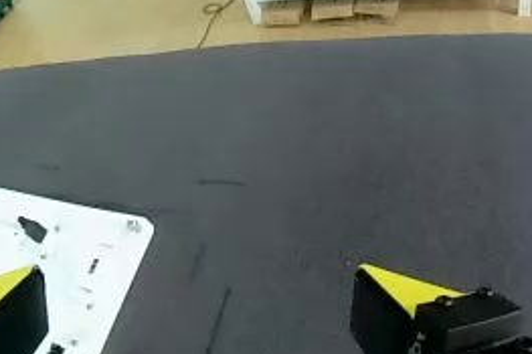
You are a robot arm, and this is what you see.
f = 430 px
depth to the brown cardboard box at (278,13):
64.4 in.
